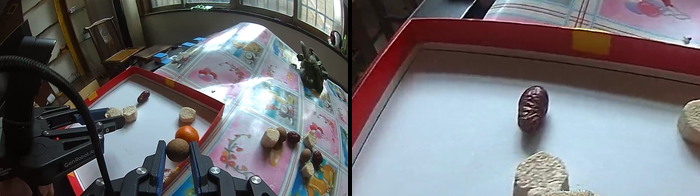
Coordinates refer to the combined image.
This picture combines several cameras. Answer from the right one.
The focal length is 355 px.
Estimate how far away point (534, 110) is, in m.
0.20
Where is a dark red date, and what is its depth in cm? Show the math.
Location: (532, 108)
Endpoints: (529, 134), (535, 85)
Apparent span = sqrt((535 - 529)**2 + (134 - 85)**2) = 49 px
Real span ~ 2.9 cm
Distance from the camera = focal length * real span / apparent span = 355 * 2.9 / 49 = 21.0 cm
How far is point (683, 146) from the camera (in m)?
0.20
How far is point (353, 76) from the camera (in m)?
1.22
